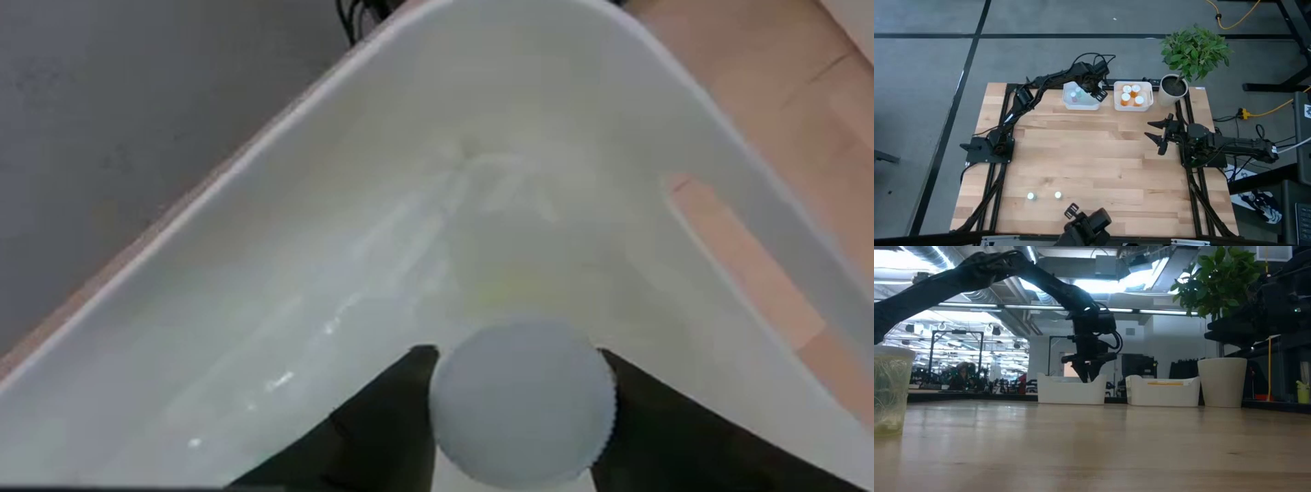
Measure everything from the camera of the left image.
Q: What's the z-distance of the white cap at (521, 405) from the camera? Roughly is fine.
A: Estimated at 0.08m.
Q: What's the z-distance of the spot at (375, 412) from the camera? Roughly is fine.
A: Estimated at 0.08m.
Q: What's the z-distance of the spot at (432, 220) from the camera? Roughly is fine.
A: Estimated at 0.16m.
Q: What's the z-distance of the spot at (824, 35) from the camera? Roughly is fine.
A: Estimated at 0.15m.
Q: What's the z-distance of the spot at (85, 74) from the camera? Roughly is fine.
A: Estimated at 0.93m.
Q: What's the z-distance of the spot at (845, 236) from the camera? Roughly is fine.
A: Estimated at 0.15m.
